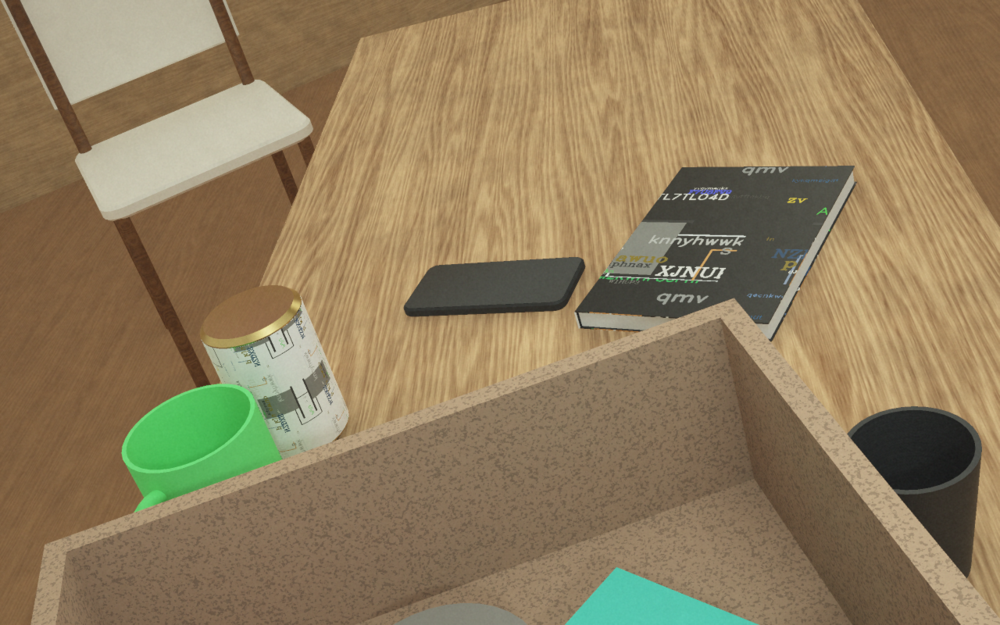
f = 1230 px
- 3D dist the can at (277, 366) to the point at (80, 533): 0.205 meters
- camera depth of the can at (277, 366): 0.834 meters
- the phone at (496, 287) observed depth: 0.993 meters
